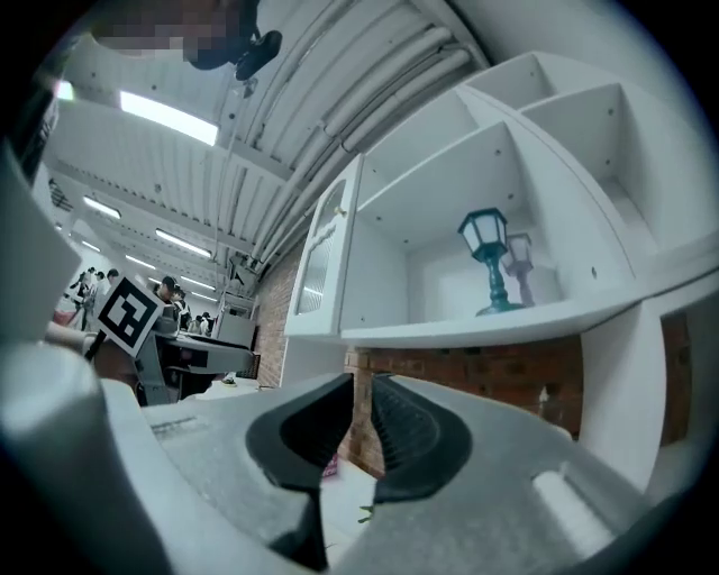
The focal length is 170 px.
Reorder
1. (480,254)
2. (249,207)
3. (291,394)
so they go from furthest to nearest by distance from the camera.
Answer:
1. (249,207)
2. (480,254)
3. (291,394)

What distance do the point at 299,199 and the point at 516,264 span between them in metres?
1.693

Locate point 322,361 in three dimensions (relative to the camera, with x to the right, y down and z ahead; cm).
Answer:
(-13.6, 26.8, 57.3)

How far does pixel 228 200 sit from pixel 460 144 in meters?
2.764

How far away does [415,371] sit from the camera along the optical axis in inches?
19.01

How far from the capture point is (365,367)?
63.2 centimetres

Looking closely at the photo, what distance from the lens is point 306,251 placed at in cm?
61.1

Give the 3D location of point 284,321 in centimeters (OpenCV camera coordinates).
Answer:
(-70.8, 33.2, 149.0)

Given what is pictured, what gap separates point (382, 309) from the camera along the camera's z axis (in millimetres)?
419

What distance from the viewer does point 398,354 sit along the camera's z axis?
54.8cm

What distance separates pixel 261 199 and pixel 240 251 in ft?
4.286

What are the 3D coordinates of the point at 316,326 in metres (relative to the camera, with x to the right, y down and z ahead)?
(-0.097, 0.087, 0.357)

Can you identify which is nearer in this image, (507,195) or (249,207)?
(507,195)

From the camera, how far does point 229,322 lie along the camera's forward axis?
200.6cm

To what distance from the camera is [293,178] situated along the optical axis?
1.250m

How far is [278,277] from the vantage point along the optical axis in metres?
2.253

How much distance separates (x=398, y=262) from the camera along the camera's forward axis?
1.683 feet

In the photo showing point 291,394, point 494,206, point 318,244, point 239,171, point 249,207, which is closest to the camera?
point 291,394

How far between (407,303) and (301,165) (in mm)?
1346

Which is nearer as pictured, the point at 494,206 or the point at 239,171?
the point at 494,206

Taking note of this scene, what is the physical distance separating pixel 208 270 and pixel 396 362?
198.59 inches

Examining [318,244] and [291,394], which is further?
[318,244]

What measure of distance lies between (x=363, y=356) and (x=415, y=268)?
40.1 cm
